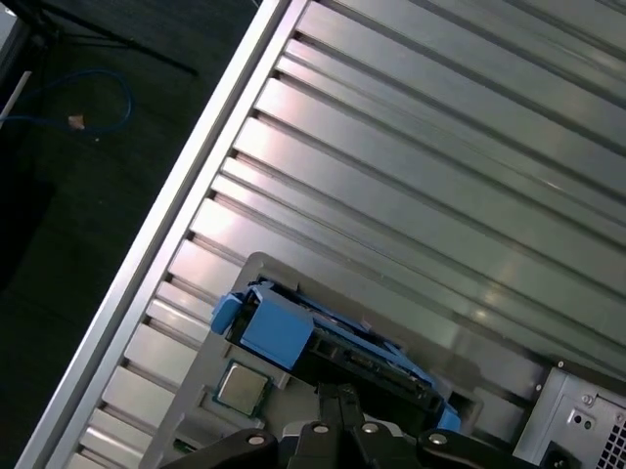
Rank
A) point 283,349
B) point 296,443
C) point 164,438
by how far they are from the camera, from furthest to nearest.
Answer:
point 164,438
point 283,349
point 296,443

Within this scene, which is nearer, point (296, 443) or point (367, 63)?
point (296, 443)

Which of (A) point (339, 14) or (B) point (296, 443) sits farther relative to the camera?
(A) point (339, 14)

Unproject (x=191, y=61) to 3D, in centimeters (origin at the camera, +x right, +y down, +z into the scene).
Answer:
(-36.7, -53.6, 115.6)

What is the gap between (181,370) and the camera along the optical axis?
0.32 meters

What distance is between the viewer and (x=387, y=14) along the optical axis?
338mm

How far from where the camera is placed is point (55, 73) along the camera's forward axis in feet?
3.75

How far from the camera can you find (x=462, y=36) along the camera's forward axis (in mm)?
338

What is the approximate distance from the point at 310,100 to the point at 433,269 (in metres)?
0.18

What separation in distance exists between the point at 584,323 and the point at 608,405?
7.7cm

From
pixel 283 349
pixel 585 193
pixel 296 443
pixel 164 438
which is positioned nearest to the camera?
pixel 296 443

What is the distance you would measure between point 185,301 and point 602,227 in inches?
14.40

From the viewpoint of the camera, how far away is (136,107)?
3.758 feet

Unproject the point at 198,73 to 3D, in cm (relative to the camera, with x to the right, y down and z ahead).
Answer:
(-34.5, -49.6, 115.4)

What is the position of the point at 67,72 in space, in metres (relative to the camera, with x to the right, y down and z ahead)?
(-0.738, -0.498, 1.147)

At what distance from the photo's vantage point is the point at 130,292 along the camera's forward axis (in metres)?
0.33

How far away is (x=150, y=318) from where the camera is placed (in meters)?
0.33

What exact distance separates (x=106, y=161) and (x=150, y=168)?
0.438ft

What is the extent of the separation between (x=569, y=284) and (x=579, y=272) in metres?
0.01

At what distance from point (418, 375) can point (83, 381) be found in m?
0.28

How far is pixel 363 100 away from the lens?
33.5 cm

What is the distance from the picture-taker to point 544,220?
0.33 meters

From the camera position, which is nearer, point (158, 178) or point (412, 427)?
point (412, 427)
